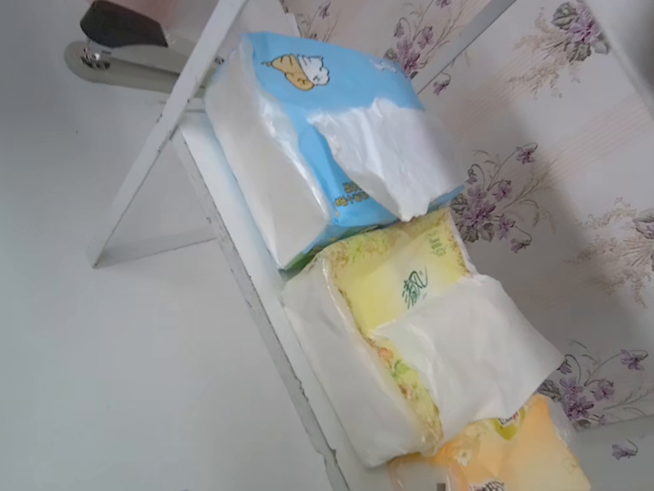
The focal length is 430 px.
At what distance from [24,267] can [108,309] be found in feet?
0.196

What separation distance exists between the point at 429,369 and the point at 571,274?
1.197ft

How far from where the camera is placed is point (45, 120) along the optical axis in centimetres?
35.8

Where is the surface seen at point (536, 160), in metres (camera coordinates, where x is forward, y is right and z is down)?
(0.501, 0.240, -0.089)

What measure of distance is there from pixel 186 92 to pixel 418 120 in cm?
13.0

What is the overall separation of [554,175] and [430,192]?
0.331 meters

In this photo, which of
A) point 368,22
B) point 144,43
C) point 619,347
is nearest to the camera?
point 144,43

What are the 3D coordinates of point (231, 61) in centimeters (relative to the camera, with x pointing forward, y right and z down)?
(21.1, -4.5, -8.1)

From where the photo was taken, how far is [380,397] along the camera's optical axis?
0.636 feet

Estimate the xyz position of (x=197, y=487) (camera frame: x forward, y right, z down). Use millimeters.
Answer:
(307, -94, 164)

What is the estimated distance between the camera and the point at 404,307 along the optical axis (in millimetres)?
219

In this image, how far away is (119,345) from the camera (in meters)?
0.316

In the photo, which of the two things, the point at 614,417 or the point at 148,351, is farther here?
the point at 614,417

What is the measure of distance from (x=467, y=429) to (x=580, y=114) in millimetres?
386

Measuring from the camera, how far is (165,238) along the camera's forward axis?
0.380 meters

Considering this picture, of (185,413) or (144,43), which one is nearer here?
(185,413)

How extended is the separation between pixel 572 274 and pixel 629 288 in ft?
0.182

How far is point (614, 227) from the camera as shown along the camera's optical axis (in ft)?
1.493

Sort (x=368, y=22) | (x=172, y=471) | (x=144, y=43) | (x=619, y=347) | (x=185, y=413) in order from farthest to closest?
(x=368, y=22) → (x=619, y=347) → (x=144, y=43) → (x=185, y=413) → (x=172, y=471)

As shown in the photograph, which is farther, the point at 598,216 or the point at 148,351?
the point at 598,216

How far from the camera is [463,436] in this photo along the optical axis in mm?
214

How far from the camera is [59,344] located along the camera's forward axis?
0.292 m

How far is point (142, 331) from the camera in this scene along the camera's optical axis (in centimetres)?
33.1
